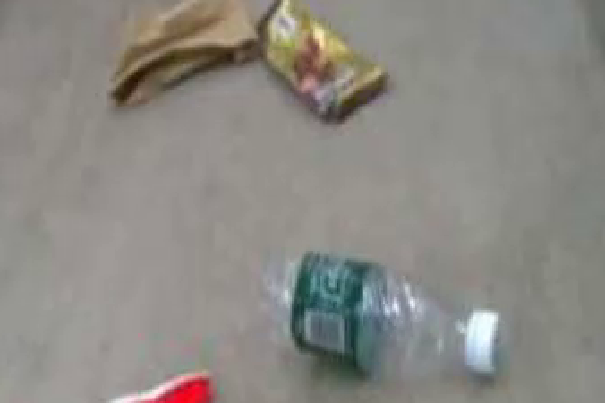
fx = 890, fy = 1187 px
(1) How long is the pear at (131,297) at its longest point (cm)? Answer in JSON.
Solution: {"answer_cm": null}
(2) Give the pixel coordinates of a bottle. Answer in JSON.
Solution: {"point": [378, 314]}
